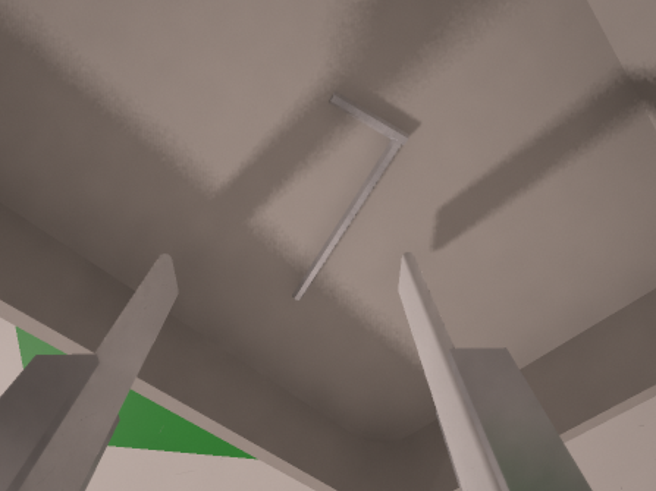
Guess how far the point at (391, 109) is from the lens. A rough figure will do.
About 132 mm

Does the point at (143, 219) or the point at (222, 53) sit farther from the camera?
The point at (143, 219)

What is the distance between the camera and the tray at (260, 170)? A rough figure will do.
About 140 mm

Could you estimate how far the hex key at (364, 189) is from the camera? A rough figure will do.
About 142 mm

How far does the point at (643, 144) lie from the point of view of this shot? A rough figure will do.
About 142 mm

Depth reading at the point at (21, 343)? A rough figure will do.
About 179 mm

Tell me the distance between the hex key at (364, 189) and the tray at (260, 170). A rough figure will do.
About 38 mm

